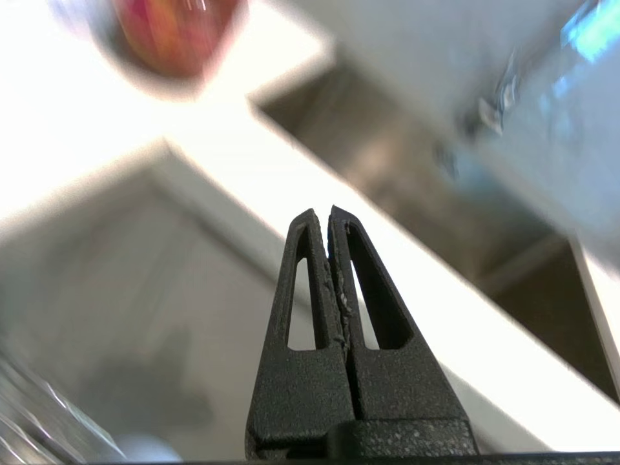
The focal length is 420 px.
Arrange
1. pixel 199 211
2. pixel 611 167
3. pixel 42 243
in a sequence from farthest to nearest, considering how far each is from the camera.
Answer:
pixel 611 167 > pixel 199 211 > pixel 42 243

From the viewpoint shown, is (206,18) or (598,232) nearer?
(206,18)

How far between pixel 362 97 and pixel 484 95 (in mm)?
205

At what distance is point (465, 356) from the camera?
14.57 inches

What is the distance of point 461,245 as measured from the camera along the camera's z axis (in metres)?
0.767

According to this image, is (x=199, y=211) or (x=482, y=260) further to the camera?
(x=482, y=260)

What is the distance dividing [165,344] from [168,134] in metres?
0.233

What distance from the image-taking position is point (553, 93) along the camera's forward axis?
2.283 ft

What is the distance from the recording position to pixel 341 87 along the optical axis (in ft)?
2.417

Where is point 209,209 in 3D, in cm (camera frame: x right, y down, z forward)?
(-8.2, -1.8, 33.3)

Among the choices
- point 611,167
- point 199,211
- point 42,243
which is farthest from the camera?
point 611,167

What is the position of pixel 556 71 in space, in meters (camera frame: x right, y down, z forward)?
(0.395, -0.259, 0.680)

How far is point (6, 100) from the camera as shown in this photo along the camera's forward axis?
0.282m

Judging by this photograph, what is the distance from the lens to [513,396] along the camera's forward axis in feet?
1.207

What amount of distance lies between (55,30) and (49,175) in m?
0.126

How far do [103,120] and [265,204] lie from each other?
0.145 m

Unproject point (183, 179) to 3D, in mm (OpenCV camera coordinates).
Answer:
(-103, -43, 330)

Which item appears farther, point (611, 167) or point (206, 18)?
point (611, 167)

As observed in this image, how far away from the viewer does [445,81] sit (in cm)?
73.3

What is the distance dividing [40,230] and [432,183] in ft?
2.038

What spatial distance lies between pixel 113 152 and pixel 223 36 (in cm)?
12.8

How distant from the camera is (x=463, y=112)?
74.0 centimetres

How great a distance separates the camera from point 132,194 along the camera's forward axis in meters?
0.312
